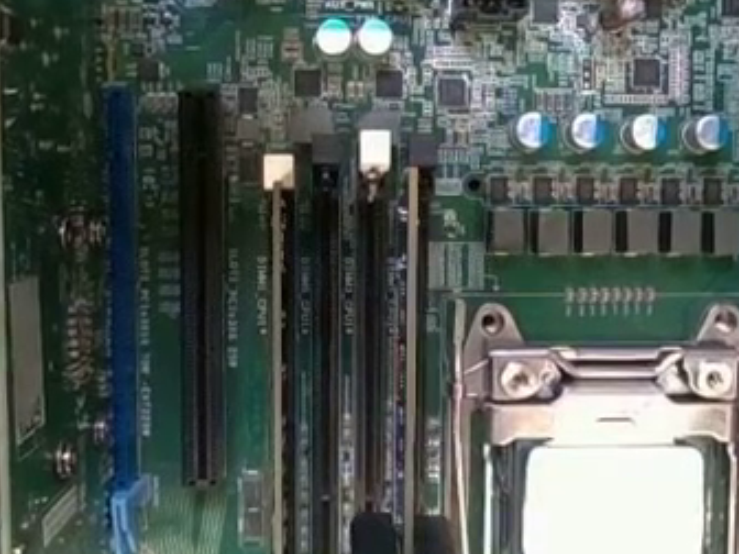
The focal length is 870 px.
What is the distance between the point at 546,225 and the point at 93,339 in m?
0.10

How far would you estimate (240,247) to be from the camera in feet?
0.66

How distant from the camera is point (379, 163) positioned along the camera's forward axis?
7.19 inches

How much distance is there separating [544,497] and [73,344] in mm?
111

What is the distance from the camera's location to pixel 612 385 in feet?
0.67

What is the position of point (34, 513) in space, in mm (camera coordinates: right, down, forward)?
(-56, 39, 141)

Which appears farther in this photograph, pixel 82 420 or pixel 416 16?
pixel 416 16

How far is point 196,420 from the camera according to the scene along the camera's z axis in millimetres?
198

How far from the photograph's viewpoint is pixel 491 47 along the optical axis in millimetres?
202

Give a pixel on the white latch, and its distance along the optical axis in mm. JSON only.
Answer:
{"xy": [374, 146], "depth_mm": 183}

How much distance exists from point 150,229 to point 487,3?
3.60 inches

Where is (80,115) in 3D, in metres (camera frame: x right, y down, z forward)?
(-0.056, -0.031, 0.164)

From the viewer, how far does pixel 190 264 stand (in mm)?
197

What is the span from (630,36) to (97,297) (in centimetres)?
13.4

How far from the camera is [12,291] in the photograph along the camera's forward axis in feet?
0.43

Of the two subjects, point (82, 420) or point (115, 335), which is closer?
point (82, 420)

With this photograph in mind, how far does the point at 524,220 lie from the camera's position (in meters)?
0.20

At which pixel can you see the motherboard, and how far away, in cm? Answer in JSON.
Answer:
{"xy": [603, 23], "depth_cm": 20.2}

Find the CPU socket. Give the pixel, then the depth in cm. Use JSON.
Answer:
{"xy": [612, 464], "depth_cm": 20.3}
